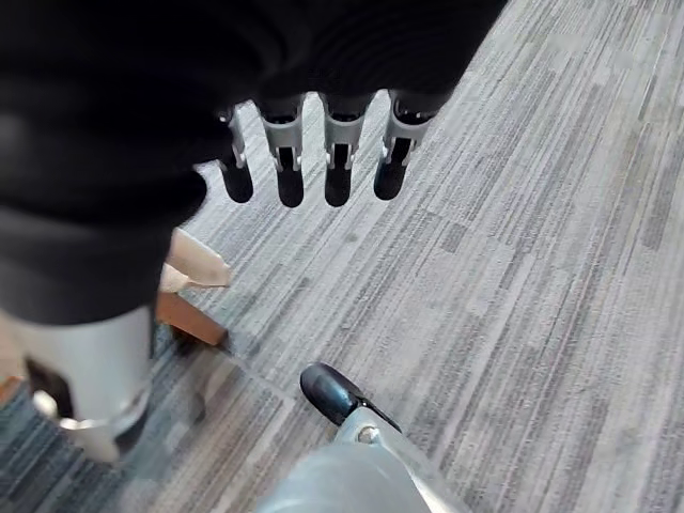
Q1. What's the camera's distance to the spot at <588, 235>?
A1. 67.8 cm from the camera.

Q2. Estimate, in the real 3D scene, the distance from the spot at <588, 235> to the spot at <84, 410>.
A2. About 83.0 cm apart.

Q3. How far back from the lens is the spot at <289, 302>?
A3. Approximately 64.6 cm.

Q4. Work out how far the spot at <627, 120> is from the camera's viewpoint.
A4. 77.9 cm from the camera.

